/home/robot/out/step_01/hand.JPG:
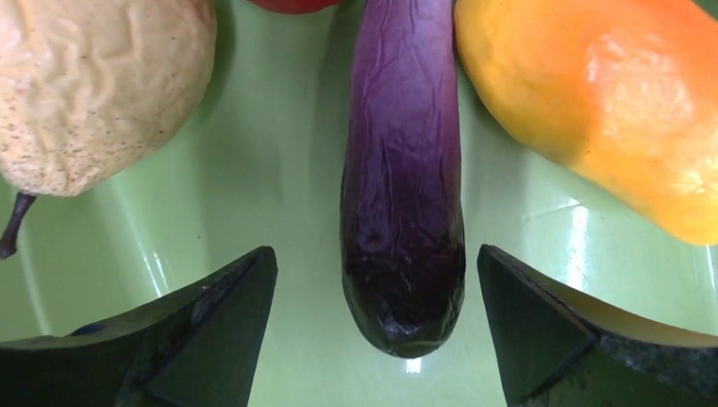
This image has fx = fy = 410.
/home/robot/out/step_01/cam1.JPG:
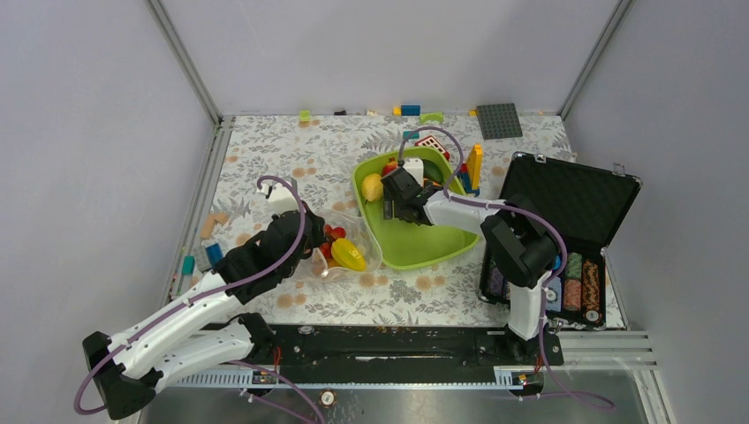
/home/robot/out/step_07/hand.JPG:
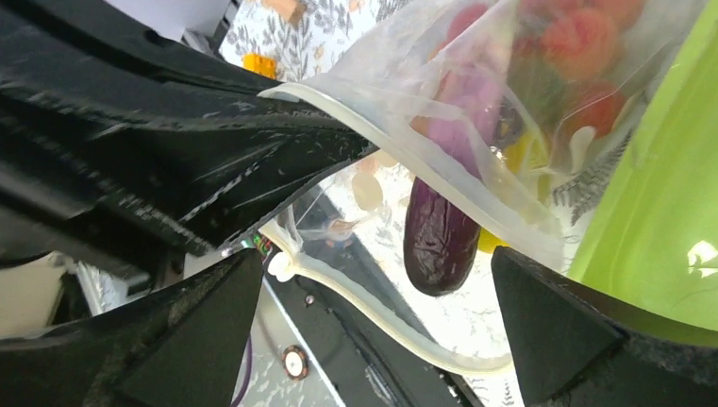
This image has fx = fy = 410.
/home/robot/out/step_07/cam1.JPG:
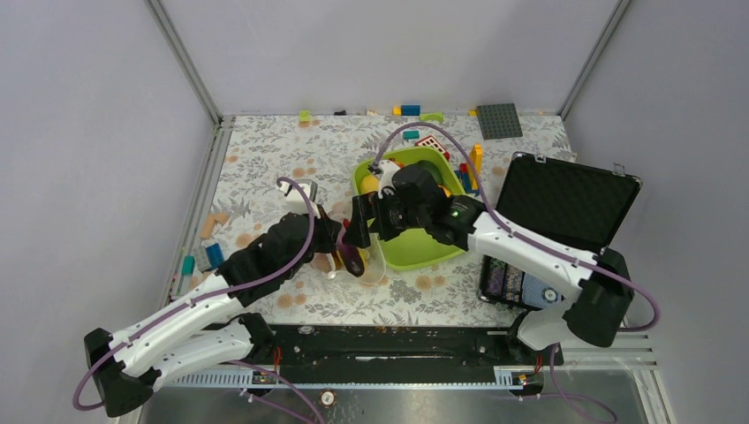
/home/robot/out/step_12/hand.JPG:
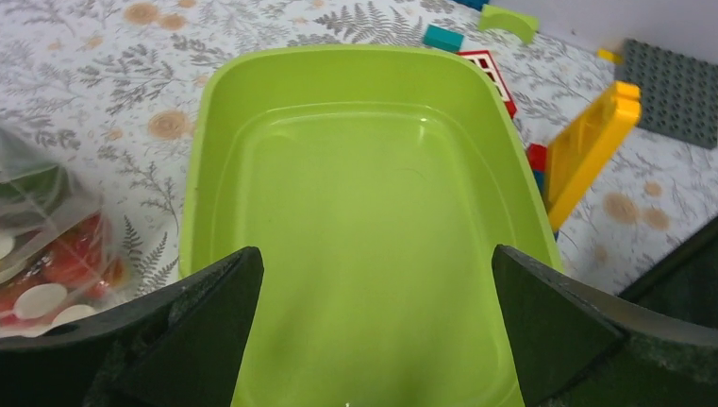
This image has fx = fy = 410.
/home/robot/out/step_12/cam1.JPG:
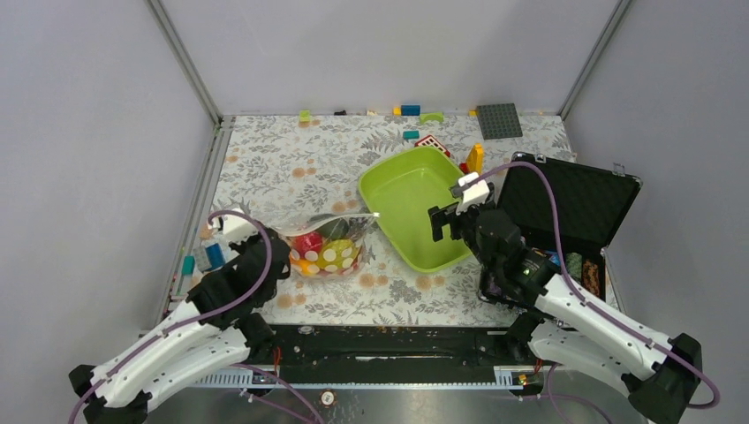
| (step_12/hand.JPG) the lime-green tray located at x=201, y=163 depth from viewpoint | 32.9cm |
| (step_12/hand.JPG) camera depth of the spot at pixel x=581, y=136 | 31.8cm |
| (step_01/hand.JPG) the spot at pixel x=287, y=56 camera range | 15.7cm |
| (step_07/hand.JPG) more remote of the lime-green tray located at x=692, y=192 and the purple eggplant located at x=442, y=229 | The lime-green tray |
